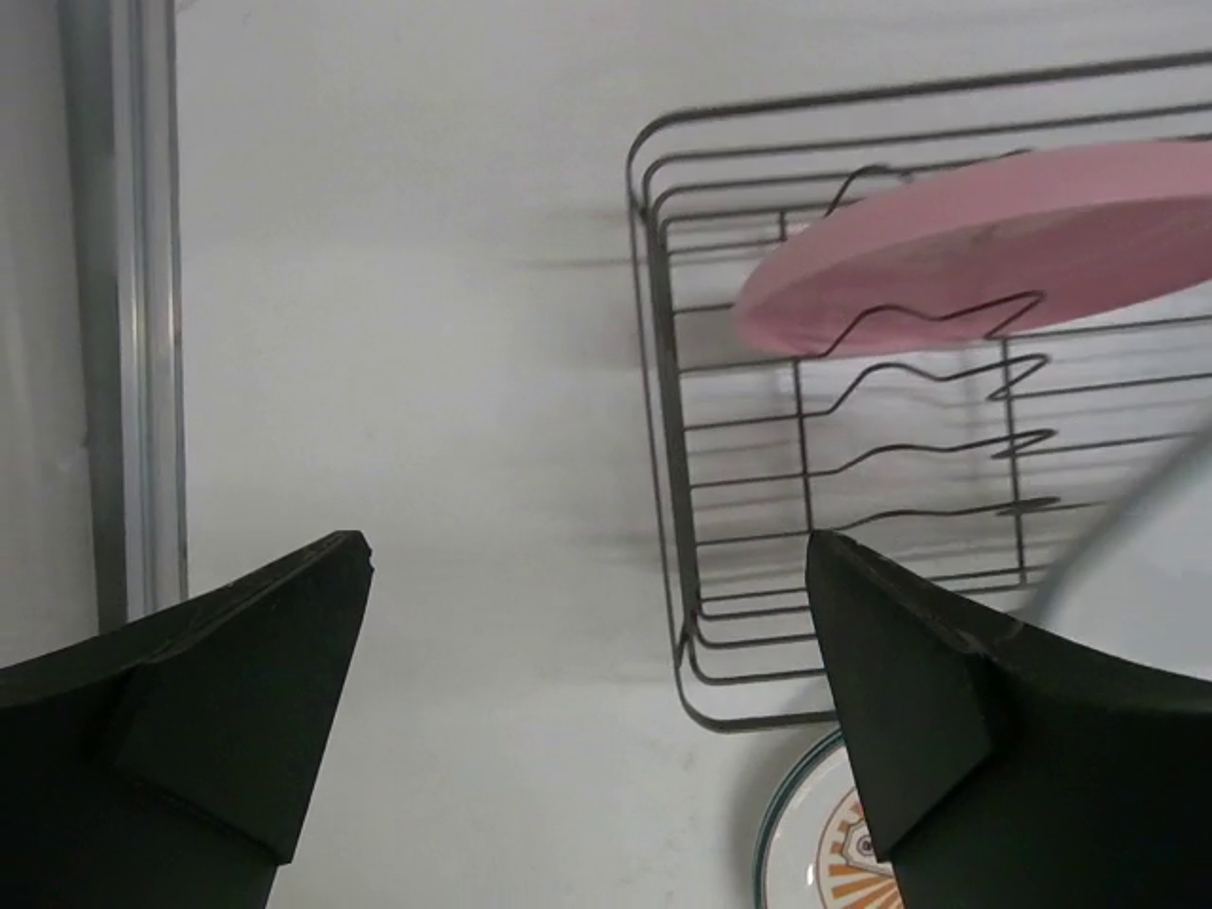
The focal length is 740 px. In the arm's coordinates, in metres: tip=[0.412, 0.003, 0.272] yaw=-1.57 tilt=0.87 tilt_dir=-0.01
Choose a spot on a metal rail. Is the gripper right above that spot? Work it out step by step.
Metal rail: at (124, 305)
Spot straight below the gripper: (596, 484)
Offset right in the picture ≈ -0.270 m
Offset up in the picture ≈ 0.102 m
Picture right, in the arm's axes = (cos(yaw), sin(yaw)) = (cos(-1.57), sin(-1.57)) = (0.001, -1.000)
Picture up, in the arm's axes = (-sin(yaw), cos(yaw)) = (1.000, 0.001)
Move = offset right × picture right + offset up × picture up = -0.270 × (0.001, -1.000) + 0.102 × (1.000, 0.001) = (0.102, 0.270) m
New position = tip + move = (0.412, 0.003) + (0.102, 0.270) = (0.514, 0.273) m
Distance to move = √(0.102² + 0.270²) = 0.289 m
Lined up (within 0.02 m)? 0.289 ≥ 0.02, so no
